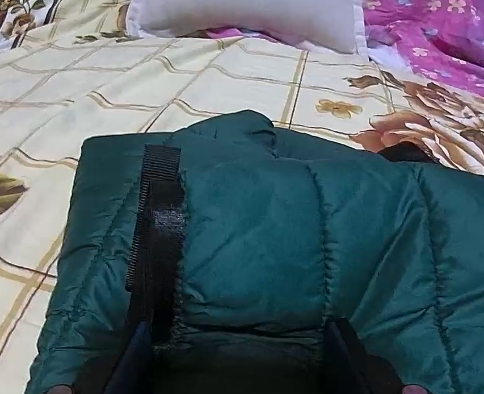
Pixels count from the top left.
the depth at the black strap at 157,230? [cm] 10 cm
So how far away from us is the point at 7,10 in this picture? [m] 0.55 m
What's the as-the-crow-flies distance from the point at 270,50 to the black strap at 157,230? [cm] 41 cm
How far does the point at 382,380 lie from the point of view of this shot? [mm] 71 mm
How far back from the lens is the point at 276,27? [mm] 533 mm
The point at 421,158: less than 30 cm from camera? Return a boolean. true
